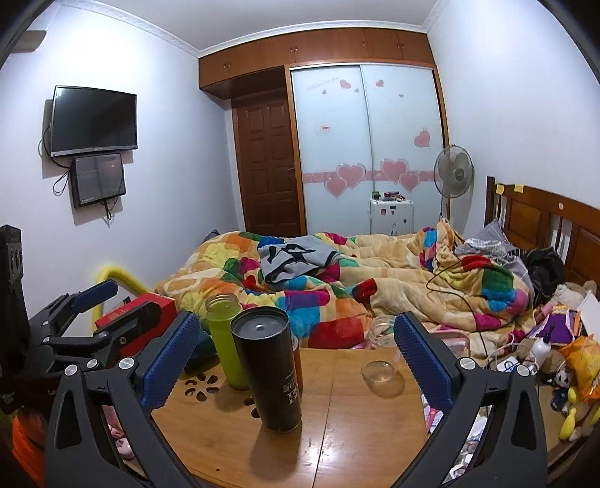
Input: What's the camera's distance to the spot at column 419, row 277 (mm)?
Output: Maybe 803 millimeters.
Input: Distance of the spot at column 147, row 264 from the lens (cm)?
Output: Depth: 151 centimeters.
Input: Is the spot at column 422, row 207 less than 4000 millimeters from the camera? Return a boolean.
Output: True
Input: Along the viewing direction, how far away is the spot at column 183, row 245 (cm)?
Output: The depth is 198 centimeters.
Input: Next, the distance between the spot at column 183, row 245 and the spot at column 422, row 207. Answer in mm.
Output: Roughly 2337 millimeters.
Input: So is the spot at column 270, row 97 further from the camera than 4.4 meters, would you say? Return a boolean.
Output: False
